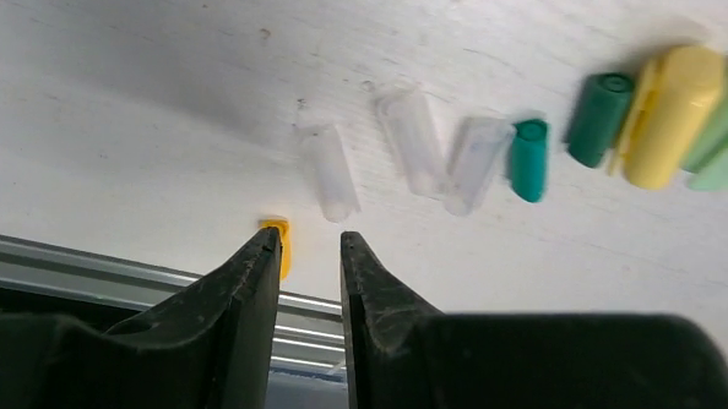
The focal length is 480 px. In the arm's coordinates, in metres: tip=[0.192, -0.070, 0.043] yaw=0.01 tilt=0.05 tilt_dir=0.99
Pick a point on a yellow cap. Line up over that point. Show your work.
Yellow cap: pixel (680, 85)
Spot straight below the gripper: (309, 163)
Gap right in the picture: about 0.099 m
Gap up in the picture: about 0.047 m
Picture right, in the arm's axes = (cos(yaw), sin(yaw)) = (cos(0.01), sin(0.01)) = (1.000, 0.010)
Picture up, in the arm's axes = (-sin(yaw), cos(yaw)) = (-0.010, 1.000)
Move = gap right * picture right + gap up * picture up = 0.099 * (1.000, 0.010) + 0.047 * (-0.010, 1.000) = (0.099, 0.048) m
New position = tip + move = (0.192, -0.070) + (0.099, 0.048) = (0.291, -0.022) m
Distance to move = sqrt(0.099^2 + 0.048^2) = 0.110 m
Lined up before the move (within 0.02 m)? 0.110 >= 0.02, so no
